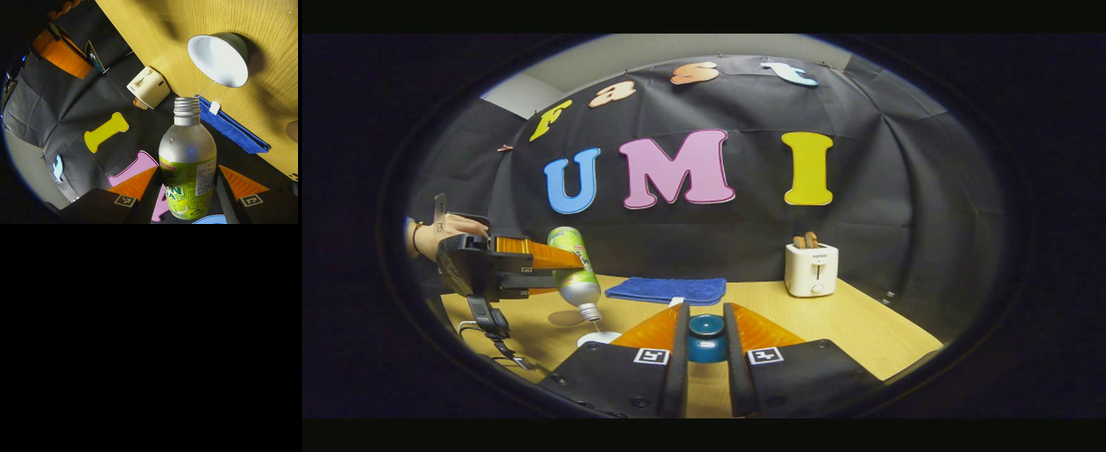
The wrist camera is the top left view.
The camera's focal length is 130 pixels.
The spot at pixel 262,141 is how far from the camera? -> In camera coordinates, the spot at pixel 262,141 has a depth of 25.8 cm.
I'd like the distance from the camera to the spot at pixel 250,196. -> The spot at pixel 250,196 appears at a camera distance of 4.7 cm.
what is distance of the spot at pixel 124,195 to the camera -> The range from the camera to the spot at pixel 124,195 is 8.0 cm.
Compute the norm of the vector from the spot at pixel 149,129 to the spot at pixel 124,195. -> A straight line from the spot at pixel 149,129 to the spot at pixel 124,195 would be 58.4 cm long.
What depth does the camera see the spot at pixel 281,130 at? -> The depth of the spot at pixel 281,130 is 15.5 cm.
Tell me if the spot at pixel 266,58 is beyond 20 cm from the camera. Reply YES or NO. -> NO
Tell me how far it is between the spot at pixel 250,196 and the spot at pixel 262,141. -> Measured point to point, the spot at pixel 250,196 and the spot at pixel 262,141 are 34.5 cm apart.
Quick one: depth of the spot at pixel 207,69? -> The distance from the camera to the spot at pixel 207,69 is 16.7 cm.
